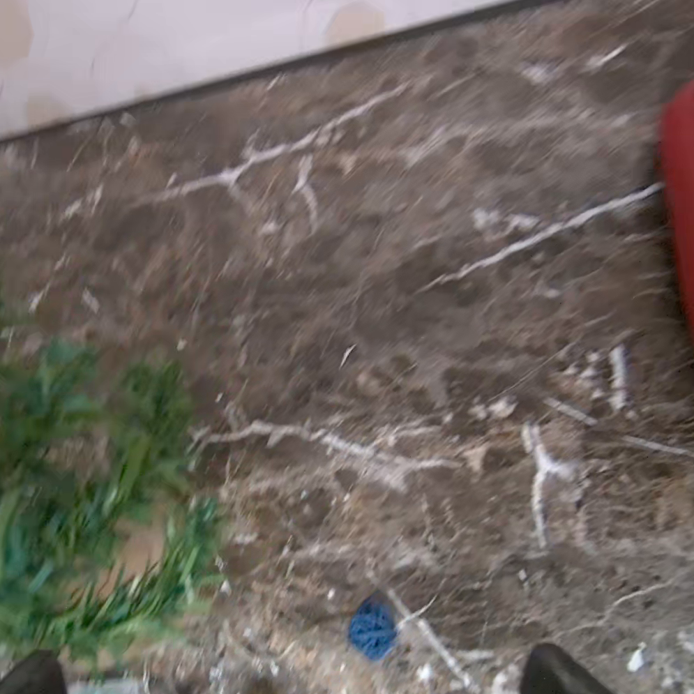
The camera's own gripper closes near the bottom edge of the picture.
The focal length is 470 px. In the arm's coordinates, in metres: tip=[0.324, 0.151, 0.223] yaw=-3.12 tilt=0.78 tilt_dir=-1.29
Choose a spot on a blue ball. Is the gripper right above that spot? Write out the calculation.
Blue ball: pixel (372, 633)
Where the gripper would land: (379, 594)
Error right in the picture ≈ -0.002 m
Error up in the picture ≈ -0.018 m
Picture right, in the arm's axes = (cos(yaw), sin(yaw)) = (cos(-3.12), sin(-3.12)) = (-1.000, -0.022)
Picture up, in the arm's axes = (-sin(yaw), cos(yaw)) = (0.022, -1.000)
Move = error right × picture right + error up × picture up = -0.002 × (-1.000, -0.022) + (-0.018) × (0.022, -1.000) = (0.002, 0.018) m
Goal = tip + move = (0.324, 0.151) + (0.002, 0.018) = (0.326, 0.169) m
Distance to move = √(0.002² + 0.018²) = 0.018 m
Lined up (within 0.02 m)? 0.018 < 0.02, so yes
